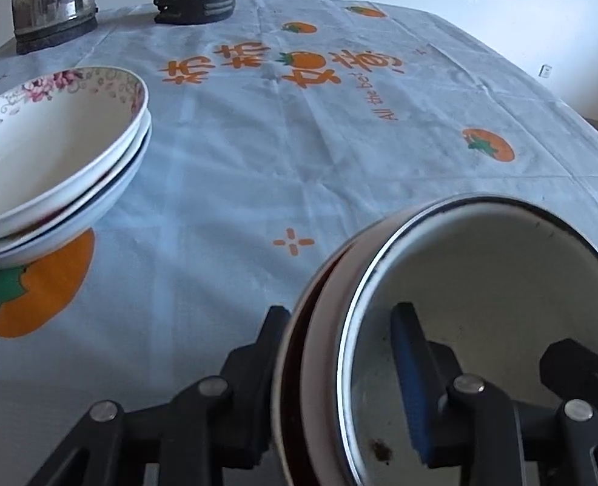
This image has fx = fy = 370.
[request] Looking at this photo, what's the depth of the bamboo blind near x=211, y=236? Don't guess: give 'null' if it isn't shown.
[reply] null
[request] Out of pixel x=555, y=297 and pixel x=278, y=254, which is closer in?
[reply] Pixel x=555, y=297.
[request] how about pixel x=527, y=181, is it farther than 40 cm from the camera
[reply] No.
